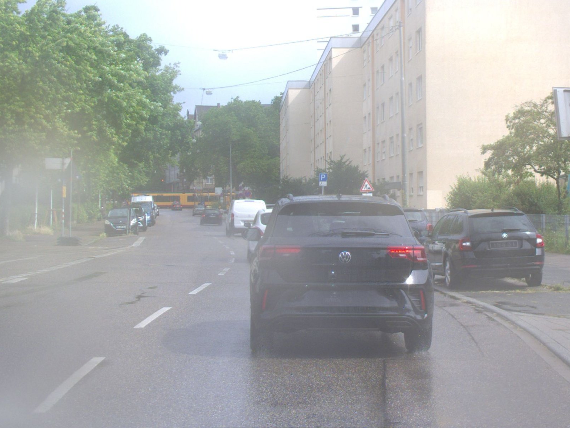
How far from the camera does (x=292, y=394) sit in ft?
29.9

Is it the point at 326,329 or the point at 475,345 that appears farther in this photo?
the point at 475,345

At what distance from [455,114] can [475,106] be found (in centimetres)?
123

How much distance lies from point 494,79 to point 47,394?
202 feet

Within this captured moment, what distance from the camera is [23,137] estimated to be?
47573 mm

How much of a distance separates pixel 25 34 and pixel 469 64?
29029 mm

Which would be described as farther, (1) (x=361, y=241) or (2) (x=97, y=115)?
(2) (x=97, y=115)

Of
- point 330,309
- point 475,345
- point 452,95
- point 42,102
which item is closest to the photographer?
point 330,309

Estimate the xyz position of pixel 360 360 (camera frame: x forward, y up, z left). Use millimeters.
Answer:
(10991, -1307, -677)

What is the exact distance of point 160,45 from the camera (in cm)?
7640

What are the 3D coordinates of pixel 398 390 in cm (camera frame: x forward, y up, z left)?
(1094, -157, -101)

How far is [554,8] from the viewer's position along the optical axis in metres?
68.6

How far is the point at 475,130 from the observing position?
68.6 m

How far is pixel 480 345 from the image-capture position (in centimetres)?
1101

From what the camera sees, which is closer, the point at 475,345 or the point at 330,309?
the point at 330,309

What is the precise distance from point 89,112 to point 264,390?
42.4 meters

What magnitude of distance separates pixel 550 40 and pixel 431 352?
60144mm

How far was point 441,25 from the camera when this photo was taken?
68537 millimetres

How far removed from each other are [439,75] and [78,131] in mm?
26836

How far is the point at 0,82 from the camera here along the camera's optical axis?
51702 millimetres

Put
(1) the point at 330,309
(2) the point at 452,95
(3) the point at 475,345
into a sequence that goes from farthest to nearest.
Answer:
(2) the point at 452,95 → (3) the point at 475,345 → (1) the point at 330,309

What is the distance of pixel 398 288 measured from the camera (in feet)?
36.0

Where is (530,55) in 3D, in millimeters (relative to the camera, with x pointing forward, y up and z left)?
(68659, 8874, -13864)
